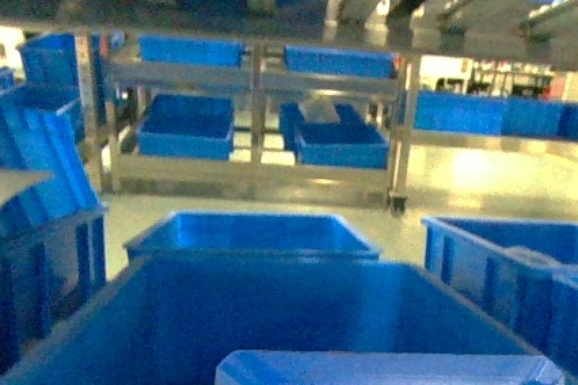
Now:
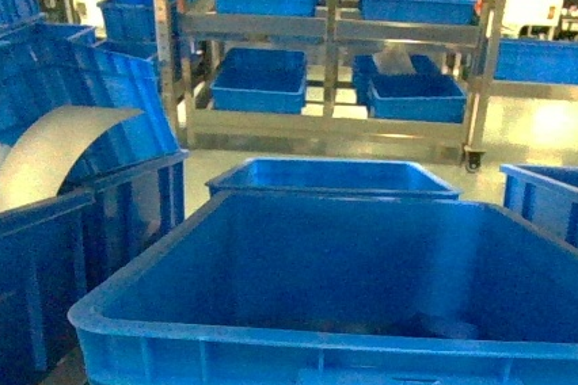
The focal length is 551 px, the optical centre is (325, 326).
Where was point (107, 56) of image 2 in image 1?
[19, 111]
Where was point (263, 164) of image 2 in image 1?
[188, 218]
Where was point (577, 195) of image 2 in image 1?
[491, 251]
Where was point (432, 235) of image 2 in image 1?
[354, 295]
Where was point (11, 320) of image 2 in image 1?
out of view
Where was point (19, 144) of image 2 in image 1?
out of view
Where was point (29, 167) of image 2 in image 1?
out of view
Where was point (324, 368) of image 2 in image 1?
out of view
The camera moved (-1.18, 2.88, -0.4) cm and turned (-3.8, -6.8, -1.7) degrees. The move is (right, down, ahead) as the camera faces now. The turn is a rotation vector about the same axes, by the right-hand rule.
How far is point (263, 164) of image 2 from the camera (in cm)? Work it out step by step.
Same point in image 1: (188, 218)
Lens distortion: small
Corrected for the turn = (188, 218) rotated by (3.8, 6.8, 1.7) degrees = (258, 179)
Parallax in y = 179 − 164 = 15 px
Pixels from centre = 179 − 326 = -147 px
Depth = (focal length × move down − pixels from centre × move ahead) / parallax = (551 × 2.88 − (-147) × (-0.4)) / 15 = (1586.88 − 58.8) / 15 = 1528.08 / 15 = 101.9 cm
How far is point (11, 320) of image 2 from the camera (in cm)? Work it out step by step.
Same point in image 1: out of view, so can't triangulate
Estimated depth ≈ 46.1 cm
